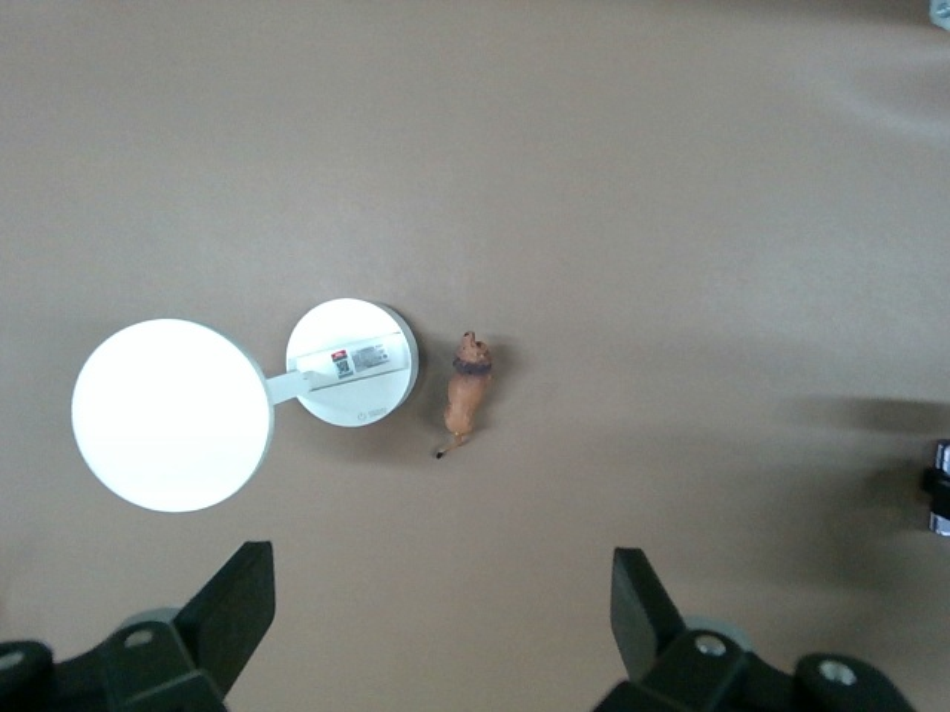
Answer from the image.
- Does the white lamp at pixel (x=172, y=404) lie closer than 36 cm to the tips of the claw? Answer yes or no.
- yes
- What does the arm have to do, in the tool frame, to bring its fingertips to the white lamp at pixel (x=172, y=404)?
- left by 17.3 cm, up by 2.2 cm, forward by 17.9 cm
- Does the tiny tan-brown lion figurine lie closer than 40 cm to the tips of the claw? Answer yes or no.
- yes
